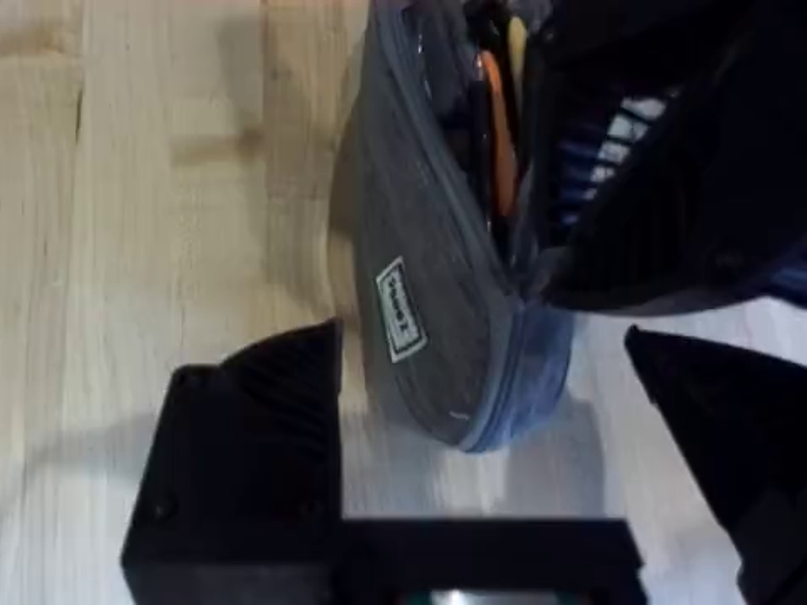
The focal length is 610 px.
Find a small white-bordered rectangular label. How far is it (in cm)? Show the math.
Pixel: (395, 310)
Edges: (384, 269), (411, 354)
Apparent span = √((411 - 384)² + (354 - 269)²) = 89 px
Actual span ≈ 3.6 cm
Depth = focal length × actual span / apparent span = 610 × 3.6 / 89 = 24.7 cm
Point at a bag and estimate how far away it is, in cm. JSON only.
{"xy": [436, 268], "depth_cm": 22.7}
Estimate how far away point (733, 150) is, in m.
0.122
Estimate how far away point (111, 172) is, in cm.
30.5
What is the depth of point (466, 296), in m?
0.210
